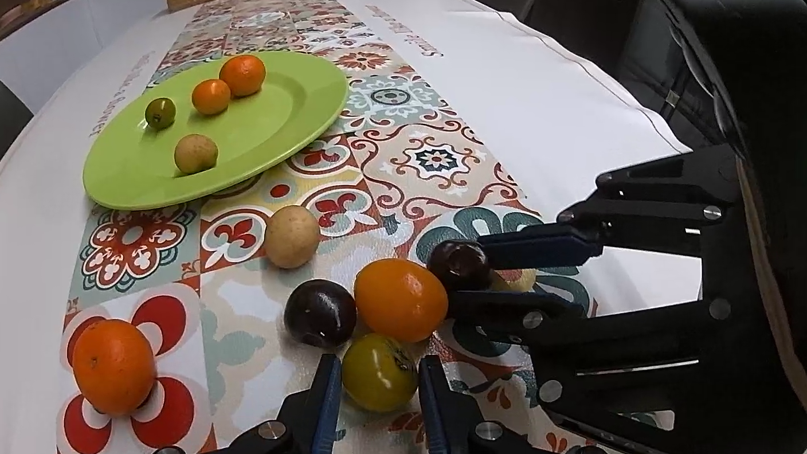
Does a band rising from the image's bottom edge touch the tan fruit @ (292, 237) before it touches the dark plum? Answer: no
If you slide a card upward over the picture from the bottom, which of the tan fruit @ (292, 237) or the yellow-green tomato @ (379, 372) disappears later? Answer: the tan fruit
